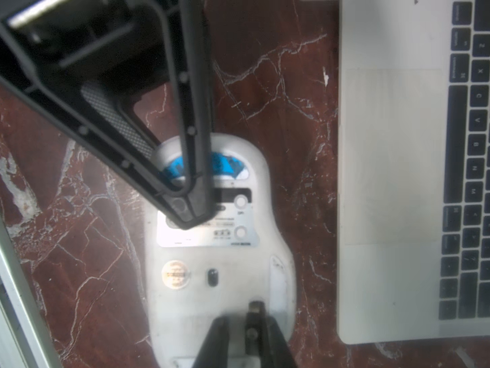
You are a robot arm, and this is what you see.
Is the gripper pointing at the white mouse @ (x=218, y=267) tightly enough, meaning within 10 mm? no
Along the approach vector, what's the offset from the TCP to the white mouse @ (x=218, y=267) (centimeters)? 0.9 cm
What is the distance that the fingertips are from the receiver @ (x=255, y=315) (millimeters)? 9 mm
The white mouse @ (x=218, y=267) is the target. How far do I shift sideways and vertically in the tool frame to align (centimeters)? left 1.1 cm; up 2.3 cm
